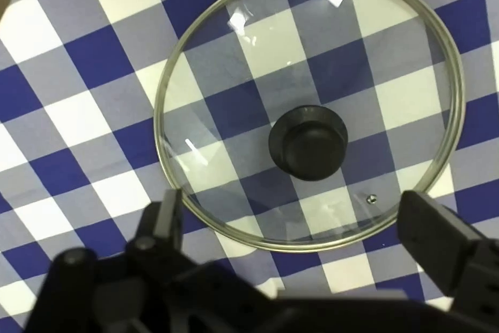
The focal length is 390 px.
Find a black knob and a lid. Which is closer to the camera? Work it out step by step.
Black knob: pixel (313, 147), depth ≈ 27.4 cm
Lid: pixel (310, 93), depth ≈ 31.4 cm
Comparison: 27.4 < 31.4
Closer: black knob
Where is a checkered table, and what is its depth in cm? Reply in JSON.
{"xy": [48, 200], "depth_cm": 37.9}
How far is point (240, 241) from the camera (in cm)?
36.9
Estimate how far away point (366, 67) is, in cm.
30.2
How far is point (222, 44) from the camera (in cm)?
30.4
